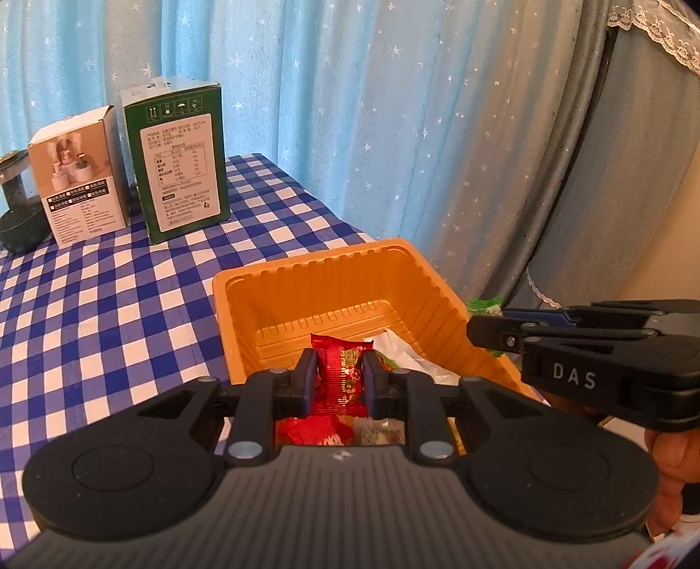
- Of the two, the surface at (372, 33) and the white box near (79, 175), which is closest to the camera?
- The white box near (79, 175).
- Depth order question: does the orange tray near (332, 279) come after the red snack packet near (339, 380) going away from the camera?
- Yes.
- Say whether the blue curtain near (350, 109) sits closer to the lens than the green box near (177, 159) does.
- No.
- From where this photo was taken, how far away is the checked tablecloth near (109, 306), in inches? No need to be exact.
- About 12 inches.
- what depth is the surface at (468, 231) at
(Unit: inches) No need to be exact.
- About 45 inches.
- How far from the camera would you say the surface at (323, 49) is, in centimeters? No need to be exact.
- About 60 centimeters.
